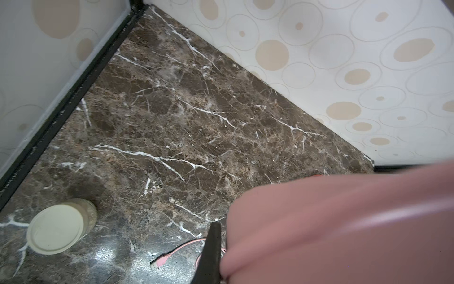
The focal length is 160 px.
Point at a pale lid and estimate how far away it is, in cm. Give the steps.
Position in the image: (55, 228)
Edges: (43, 209), (66, 249)
Size in pixels = √((66 − 43)² + (249 − 209)²) = 46 px
True size ≈ 7.8 cm
Distance from the camera = focal length × true size / size in pixels = 160 × 7.8 / 46 = 27.1 cm
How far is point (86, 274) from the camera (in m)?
0.345
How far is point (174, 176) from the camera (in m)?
0.438
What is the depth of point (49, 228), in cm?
28.2
